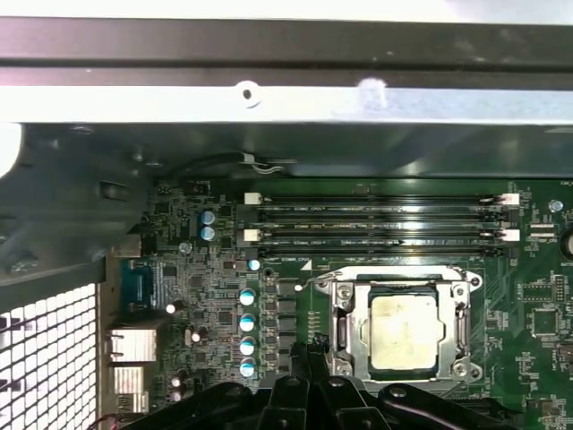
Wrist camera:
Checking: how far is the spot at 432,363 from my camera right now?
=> 8.2 inches
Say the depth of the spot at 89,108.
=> 2.5 inches
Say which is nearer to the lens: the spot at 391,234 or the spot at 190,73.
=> the spot at 190,73
